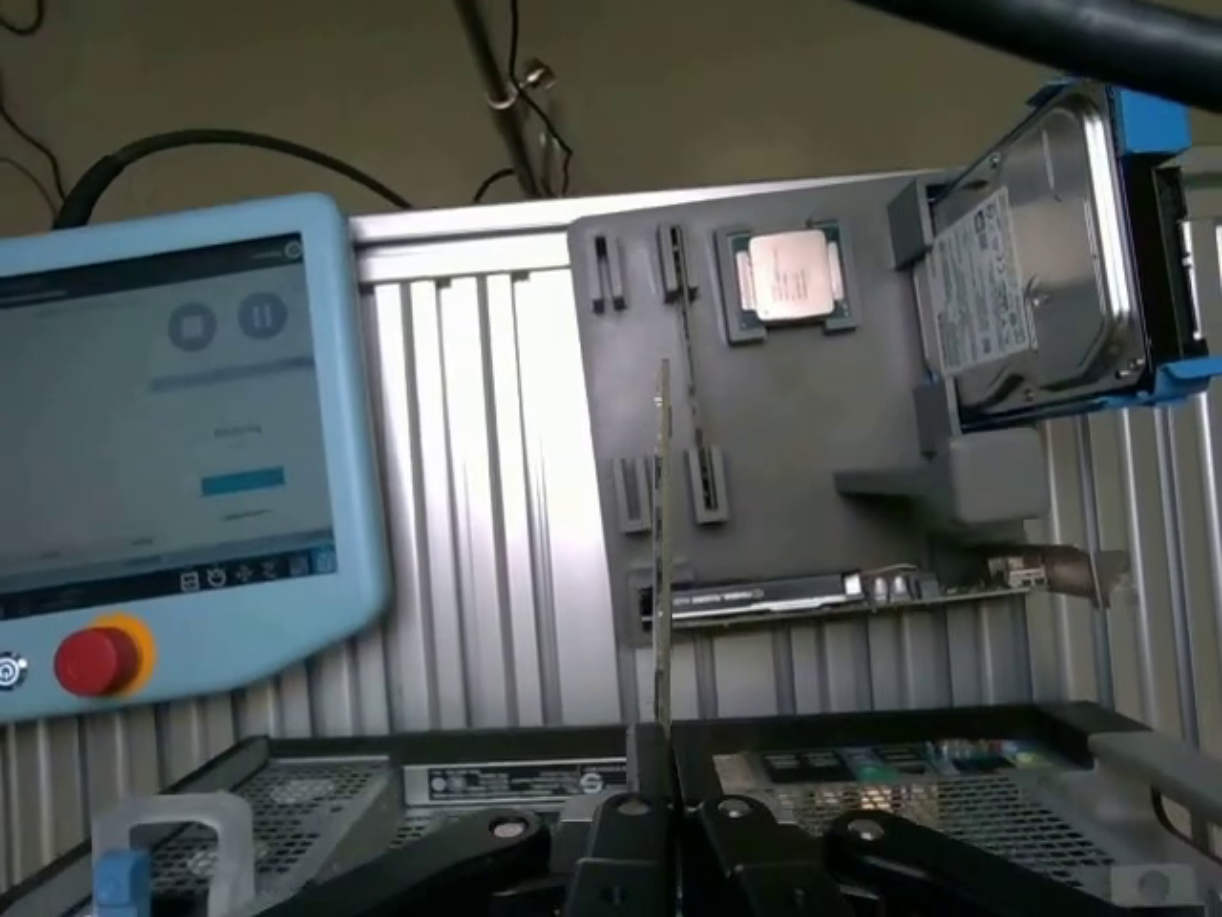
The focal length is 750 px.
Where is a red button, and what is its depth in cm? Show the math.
Location: (100, 658)
Opposite edges: (96, 627), (96, 696)
Apparent size = 696 - 627 = 69 px
Real size ~ 2.9 cm
Distance from the camera = focal length * real size / apparent size = 750 * 2.9 / 69 = 31.5 cm
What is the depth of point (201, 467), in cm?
35.2
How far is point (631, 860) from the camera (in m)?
0.09
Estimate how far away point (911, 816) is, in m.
0.28
